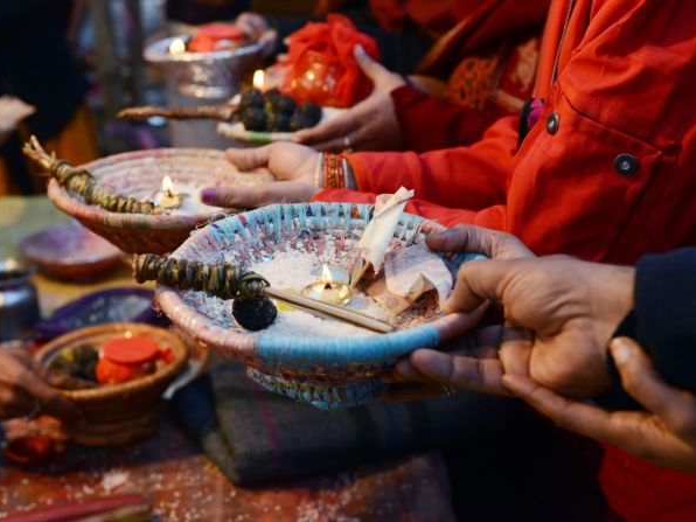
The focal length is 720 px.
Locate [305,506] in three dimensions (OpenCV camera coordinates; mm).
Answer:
(-86, 493, 1449)

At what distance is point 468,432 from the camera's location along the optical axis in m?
1.65

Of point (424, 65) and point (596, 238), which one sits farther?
point (424, 65)

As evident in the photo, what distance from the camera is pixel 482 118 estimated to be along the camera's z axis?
5.23ft

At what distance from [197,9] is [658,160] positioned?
2.71 meters

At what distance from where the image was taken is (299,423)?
1538 millimetres

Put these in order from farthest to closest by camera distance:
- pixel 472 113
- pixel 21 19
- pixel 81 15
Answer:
pixel 81 15, pixel 21 19, pixel 472 113

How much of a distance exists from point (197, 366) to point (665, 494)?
3.82 ft

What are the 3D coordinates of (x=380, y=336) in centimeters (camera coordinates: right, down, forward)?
(3, 7, 71)

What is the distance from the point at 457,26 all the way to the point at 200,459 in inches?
45.4

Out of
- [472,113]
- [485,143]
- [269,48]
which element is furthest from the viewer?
[269,48]

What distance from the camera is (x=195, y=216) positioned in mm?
1013

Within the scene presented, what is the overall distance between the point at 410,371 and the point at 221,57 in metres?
1.41

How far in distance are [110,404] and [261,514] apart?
40 centimetres

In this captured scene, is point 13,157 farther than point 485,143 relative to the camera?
Yes

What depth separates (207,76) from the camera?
1.96m

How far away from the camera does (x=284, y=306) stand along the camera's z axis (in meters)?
0.86

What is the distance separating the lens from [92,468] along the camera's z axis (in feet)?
5.11

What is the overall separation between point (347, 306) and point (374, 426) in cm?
73

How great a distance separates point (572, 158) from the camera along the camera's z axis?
838 mm

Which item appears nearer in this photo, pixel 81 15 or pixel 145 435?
pixel 145 435

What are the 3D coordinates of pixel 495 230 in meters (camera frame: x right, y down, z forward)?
(0.18, -0.04, 0.90)

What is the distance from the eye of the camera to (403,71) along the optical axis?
206 centimetres
